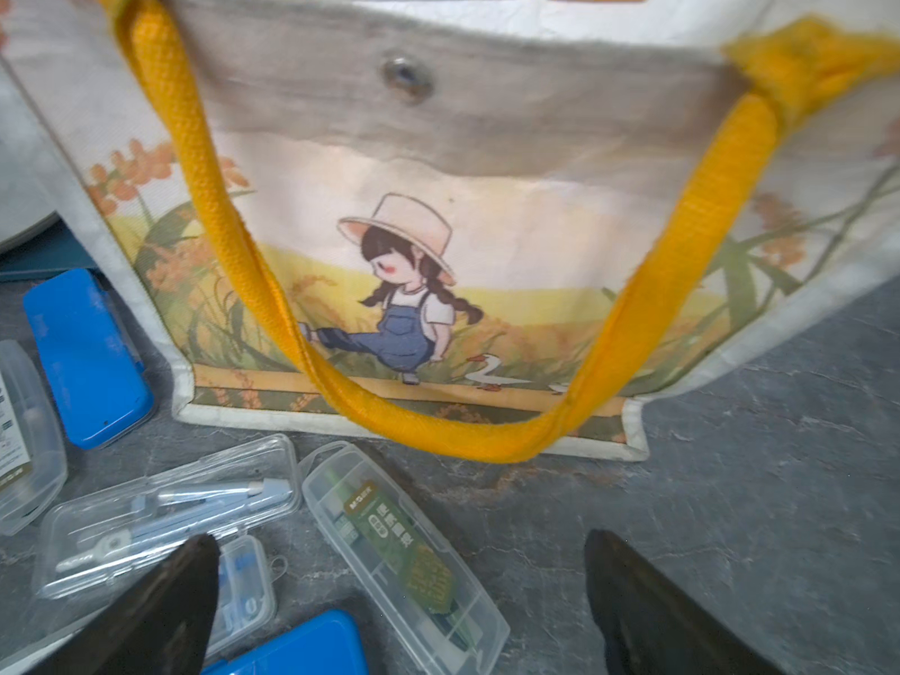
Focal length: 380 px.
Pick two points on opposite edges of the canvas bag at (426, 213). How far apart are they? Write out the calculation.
Real span ≈ 15.4 cm
Edges: (407, 442), (443, 29)
Span in pixels = √((443 - 407)² + (442 - 29)²) = 415 px
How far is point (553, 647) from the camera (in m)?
0.19
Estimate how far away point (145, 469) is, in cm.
24.4
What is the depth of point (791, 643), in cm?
19.6
